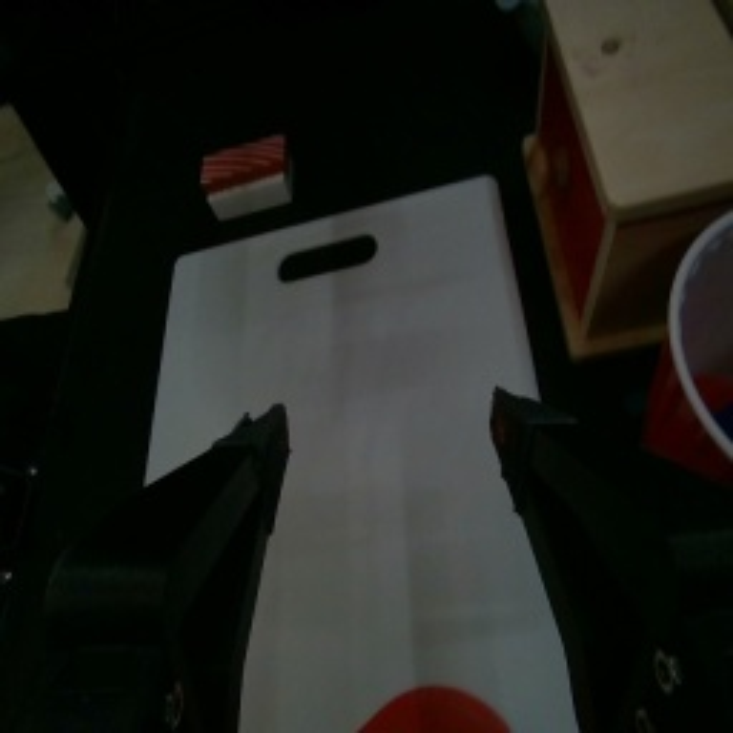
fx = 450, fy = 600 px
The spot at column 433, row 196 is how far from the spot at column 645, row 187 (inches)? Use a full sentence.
The straight-line distance between the spot at column 645, row 187 and the spot at column 433, row 196 is 7.4 inches.
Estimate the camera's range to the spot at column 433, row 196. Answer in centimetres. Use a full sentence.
Measured from the camera, the spot at column 433, row 196 is 36.1 centimetres away.
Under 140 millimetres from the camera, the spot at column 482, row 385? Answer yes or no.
No.
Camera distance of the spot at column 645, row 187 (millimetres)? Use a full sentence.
Measured from the camera, the spot at column 645, row 187 is 191 millimetres away.
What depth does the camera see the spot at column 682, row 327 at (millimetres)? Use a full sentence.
In camera coordinates, the spot at column 682, row 327 has a depth of 191 millimetres.
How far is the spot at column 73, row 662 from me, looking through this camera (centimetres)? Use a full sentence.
The spot at column 73, row 662 has a depth from the camera of 7.0 centimetres.
